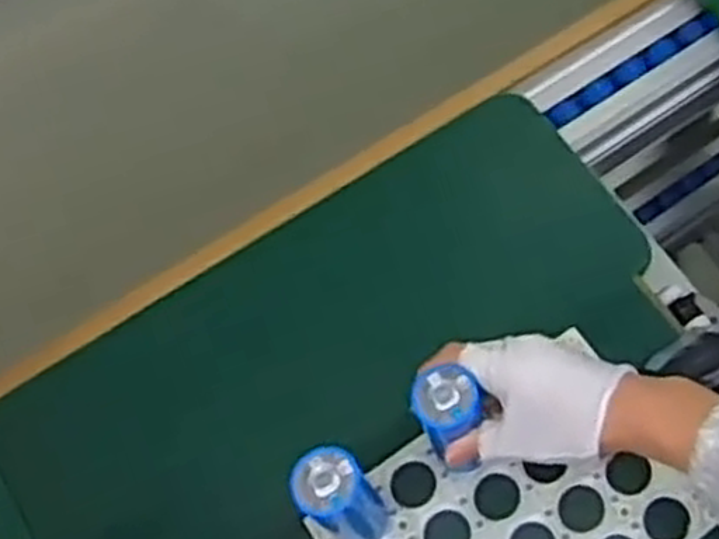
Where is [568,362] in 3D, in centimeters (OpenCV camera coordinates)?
(13.3, 5.9, 63.8)

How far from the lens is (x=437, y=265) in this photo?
32.14 inches

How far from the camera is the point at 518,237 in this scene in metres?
0.829

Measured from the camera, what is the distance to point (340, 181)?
88.7 cm

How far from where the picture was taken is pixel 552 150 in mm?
862

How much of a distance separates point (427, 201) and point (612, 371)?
0.843 ft

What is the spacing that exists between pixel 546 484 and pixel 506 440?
0.361 feet

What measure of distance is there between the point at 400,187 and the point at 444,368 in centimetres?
23.0

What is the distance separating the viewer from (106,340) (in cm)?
85.5

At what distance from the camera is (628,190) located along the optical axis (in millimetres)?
1372

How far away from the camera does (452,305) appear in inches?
31.66

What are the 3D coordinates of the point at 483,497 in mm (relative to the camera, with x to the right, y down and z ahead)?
(93, 161, 741)

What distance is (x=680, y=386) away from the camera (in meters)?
0.615

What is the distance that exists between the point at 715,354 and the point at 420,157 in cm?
29.5

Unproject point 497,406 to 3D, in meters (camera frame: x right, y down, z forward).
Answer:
(0.091, 0.086, 0.652)

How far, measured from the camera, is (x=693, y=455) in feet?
1.887
